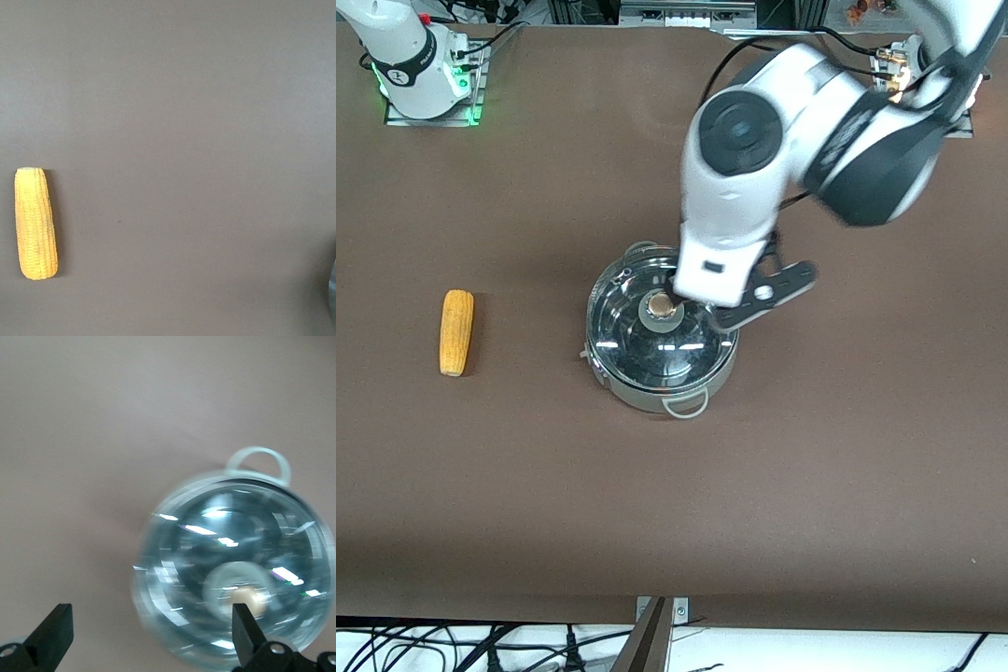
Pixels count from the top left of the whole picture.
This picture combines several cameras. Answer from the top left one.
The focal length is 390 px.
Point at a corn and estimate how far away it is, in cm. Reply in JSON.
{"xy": [35, 223], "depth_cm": 51.5}
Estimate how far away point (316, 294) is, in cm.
56.9
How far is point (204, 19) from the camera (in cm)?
51.7
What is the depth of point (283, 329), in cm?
57.8
